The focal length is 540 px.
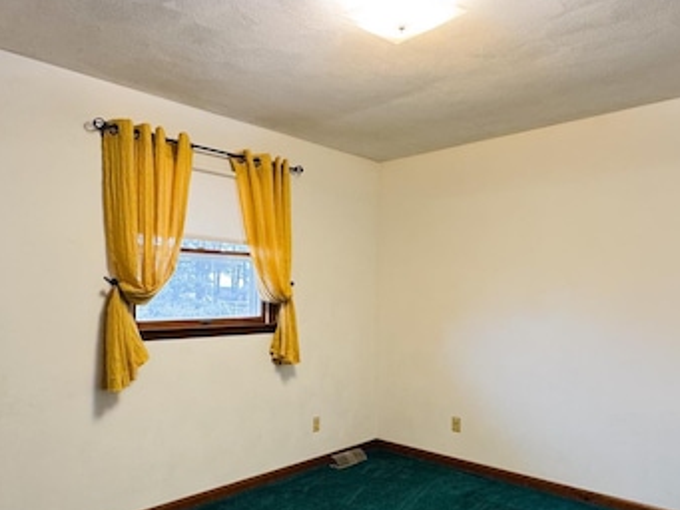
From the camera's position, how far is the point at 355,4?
2262 millimetres

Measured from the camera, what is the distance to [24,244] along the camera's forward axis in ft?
8.48

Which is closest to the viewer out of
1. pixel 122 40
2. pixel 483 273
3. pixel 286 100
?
pixel 122 40

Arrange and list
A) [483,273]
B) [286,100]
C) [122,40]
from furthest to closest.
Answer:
[483,273] → [286,100] → [122,40]

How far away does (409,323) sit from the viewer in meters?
4.48

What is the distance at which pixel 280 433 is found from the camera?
3.76 meters

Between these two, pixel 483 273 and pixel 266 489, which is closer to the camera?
pixel 266 489

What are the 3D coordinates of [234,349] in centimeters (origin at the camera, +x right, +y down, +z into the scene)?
(-70, 64, 351)

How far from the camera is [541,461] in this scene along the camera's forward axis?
3668mm

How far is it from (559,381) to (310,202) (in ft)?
7.08

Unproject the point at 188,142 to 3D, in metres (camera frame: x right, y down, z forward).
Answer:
(-0.88, -0.63, 3.23)

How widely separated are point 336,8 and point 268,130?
1.64 m

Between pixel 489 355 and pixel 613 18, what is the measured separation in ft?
7.52

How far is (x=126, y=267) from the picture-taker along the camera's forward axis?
284 cm

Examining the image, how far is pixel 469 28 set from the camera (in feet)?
8.24

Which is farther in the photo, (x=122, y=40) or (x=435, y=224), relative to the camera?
(x=435, y=224)

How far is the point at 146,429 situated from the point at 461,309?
244cm

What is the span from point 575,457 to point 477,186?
2.02 metres

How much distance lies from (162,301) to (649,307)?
9.57ft

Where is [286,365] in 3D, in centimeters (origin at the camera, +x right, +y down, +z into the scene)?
(-40, 82, 385)

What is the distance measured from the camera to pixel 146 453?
2955 millimetres

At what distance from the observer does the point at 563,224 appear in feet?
12.3

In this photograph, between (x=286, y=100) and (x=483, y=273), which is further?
(x=483, y=273)
